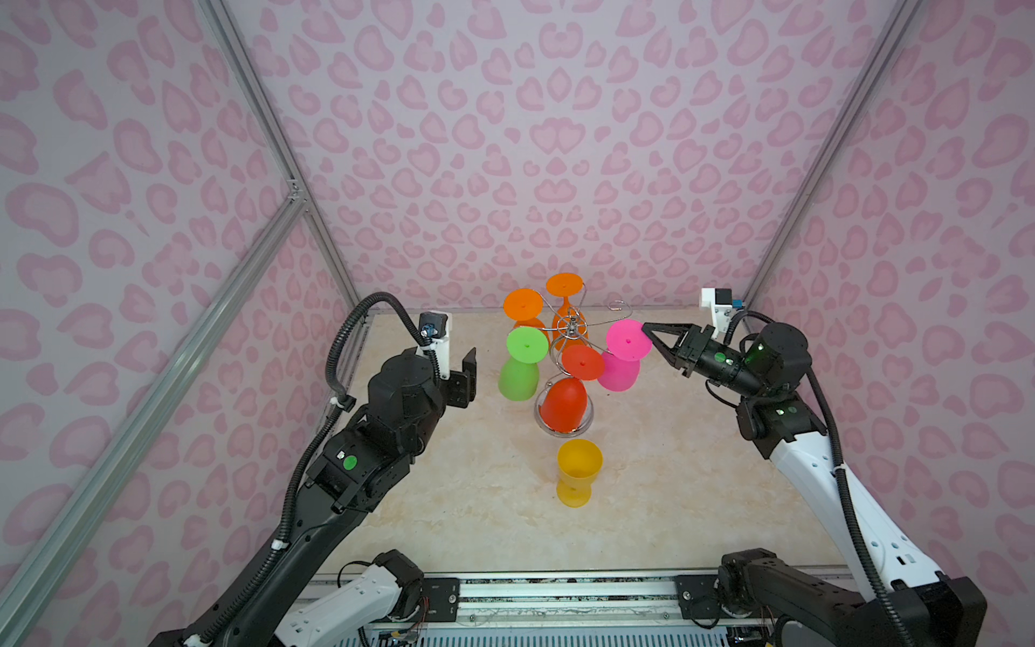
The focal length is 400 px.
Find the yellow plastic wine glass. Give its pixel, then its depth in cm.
(580, 460), 76.8 cm
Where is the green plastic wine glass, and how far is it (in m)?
(526, 346), 0.712 m
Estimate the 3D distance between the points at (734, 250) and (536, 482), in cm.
81.3
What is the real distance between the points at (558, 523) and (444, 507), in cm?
24.4
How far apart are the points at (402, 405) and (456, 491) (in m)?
0.510
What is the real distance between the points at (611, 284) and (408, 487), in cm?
77.6
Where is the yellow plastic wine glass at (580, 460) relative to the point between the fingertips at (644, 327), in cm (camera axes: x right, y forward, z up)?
-9.5, 9.5, -25.0
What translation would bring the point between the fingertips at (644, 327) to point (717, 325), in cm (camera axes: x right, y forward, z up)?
9.7, -5.4, 0.0
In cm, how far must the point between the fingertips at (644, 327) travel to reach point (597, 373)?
11.3
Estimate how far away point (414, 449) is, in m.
0.492
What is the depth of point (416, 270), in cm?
115.2
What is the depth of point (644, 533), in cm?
82.9
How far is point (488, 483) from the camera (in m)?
0.896
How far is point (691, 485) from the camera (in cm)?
88.7
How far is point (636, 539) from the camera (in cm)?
82.0
